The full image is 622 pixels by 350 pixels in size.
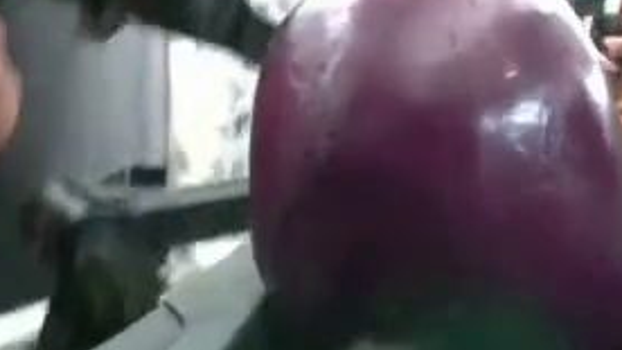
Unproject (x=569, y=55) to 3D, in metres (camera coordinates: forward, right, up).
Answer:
(0.075, 0.027, 0.013)

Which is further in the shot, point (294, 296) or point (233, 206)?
point (233, 206)

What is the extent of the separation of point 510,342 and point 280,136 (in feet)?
0.105

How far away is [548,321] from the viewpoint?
7.4cm

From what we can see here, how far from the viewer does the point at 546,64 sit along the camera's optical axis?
0.239 ft

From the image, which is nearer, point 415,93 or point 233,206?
point 415,93

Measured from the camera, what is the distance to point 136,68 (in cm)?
255.7

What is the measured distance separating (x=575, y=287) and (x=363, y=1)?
1.45 inches

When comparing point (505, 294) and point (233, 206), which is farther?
point (233, 206)

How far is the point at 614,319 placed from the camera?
7.6 cm

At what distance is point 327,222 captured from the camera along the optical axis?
2.98 inches

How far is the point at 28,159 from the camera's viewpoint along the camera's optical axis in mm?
2343

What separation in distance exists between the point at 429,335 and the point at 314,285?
0.043ft

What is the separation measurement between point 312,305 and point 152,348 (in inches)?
0.72

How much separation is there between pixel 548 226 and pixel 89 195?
1.580 ft

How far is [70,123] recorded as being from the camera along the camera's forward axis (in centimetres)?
242.6

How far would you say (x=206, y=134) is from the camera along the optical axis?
8.979 feet

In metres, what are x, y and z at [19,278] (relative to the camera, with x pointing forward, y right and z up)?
(2.469, -0.933, -0.329)

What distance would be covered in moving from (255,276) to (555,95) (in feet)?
0.127

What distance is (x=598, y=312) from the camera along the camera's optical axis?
7.5 centimetres

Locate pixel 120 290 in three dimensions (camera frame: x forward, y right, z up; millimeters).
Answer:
(521, -129, -78)
